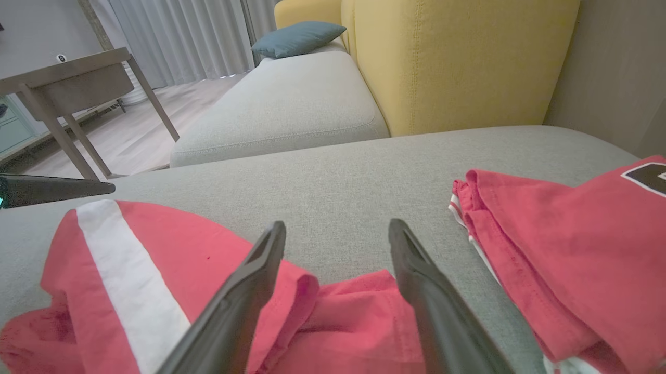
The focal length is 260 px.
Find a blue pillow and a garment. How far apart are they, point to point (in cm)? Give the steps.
Blue pillow: pixel (297, 39), depth ≈ 145.4 cm
Garment: pixel (142, 260), depth ≈ 19.3 cm
Gap across the image ≈ 100.8 cm
Depth gap = 145.4 - 19.3 = 126.1 cm
Total distance = √(gap across the image² + depth gap²) = √(100.8² + 126.1²) = 161.4 cm
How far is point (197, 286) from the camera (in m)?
0.17
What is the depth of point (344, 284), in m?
0.18
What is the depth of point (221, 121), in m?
0.66
